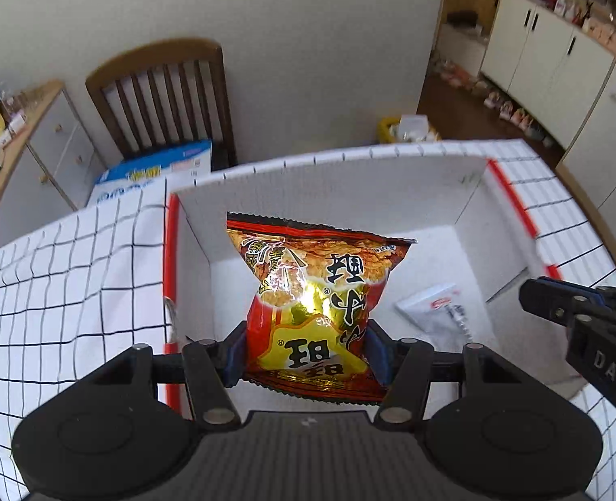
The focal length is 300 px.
As the crow flies, the checkered bench at pixel column 69, row 276 to the wooden chair at pixel column 162, row 94 is 72 cm.
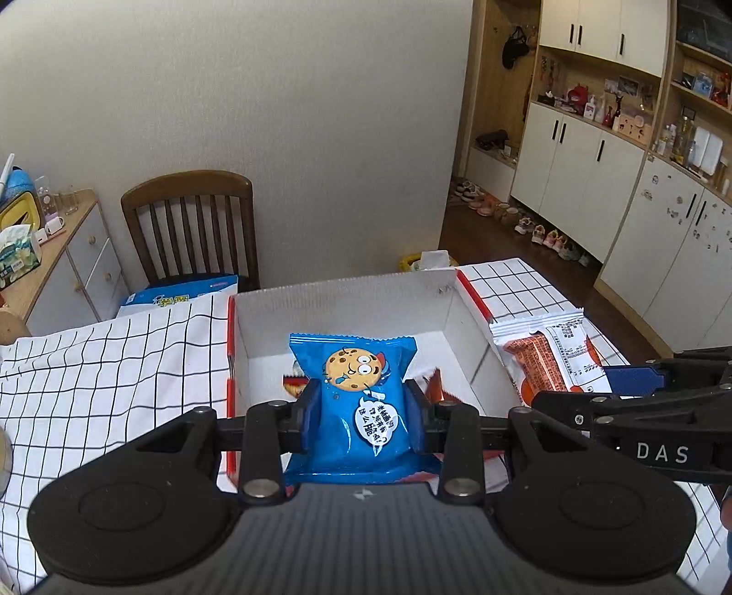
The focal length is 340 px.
As the crow flies, pixel column 479, row 44 to the red box at pixel column 471, row 293 is 283 cm.
